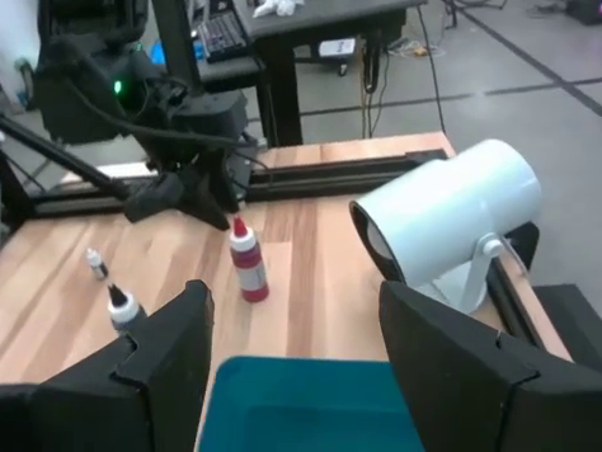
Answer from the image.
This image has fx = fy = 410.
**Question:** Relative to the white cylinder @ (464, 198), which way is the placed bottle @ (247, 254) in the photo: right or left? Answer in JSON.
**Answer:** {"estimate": "left"}

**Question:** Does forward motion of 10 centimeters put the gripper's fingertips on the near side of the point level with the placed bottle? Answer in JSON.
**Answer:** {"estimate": true}

